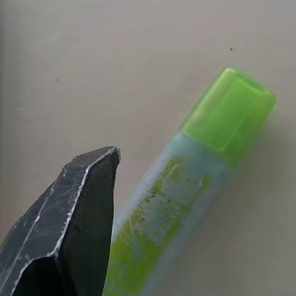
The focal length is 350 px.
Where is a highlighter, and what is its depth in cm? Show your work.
Location: (193, 180)
Edges: (149, 171), (206, 208)
Apparent size = sqrt((206 - 149)**2 + (208 - 171)**2) = 68 px
Physical size ~ 2.3 cm
Distance from the camera = focal length * physical size / apparent size = 350 * 2.3 / 68 = 11.8 cm
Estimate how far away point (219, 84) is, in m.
0.128
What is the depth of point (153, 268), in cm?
11.4
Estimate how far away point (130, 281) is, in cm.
11.3
